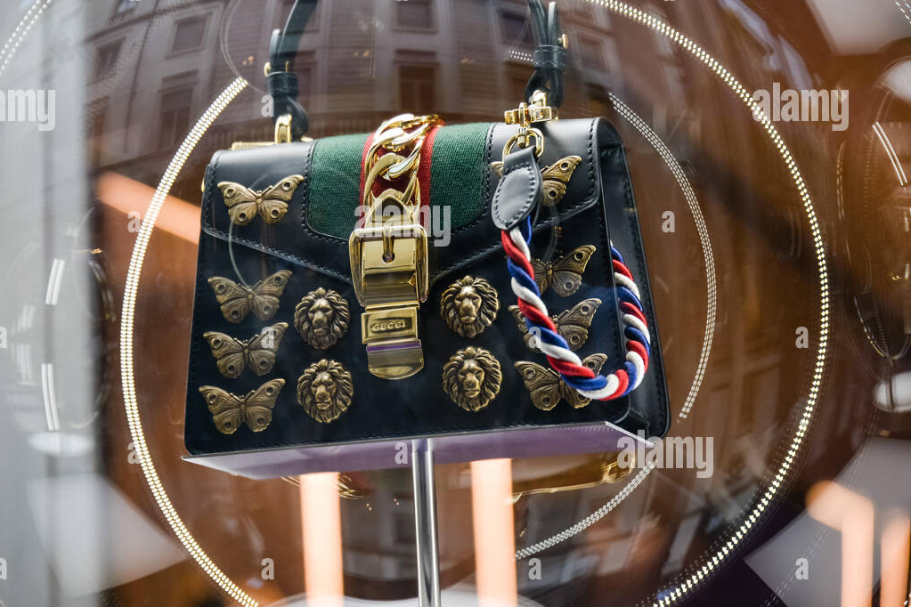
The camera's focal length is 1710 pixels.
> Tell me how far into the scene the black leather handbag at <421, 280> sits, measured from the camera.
36.9 inches
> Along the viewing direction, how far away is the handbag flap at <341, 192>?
38.2 inches
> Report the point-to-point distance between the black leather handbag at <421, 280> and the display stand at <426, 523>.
5.9 inches
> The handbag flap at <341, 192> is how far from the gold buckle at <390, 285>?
2.7 inches
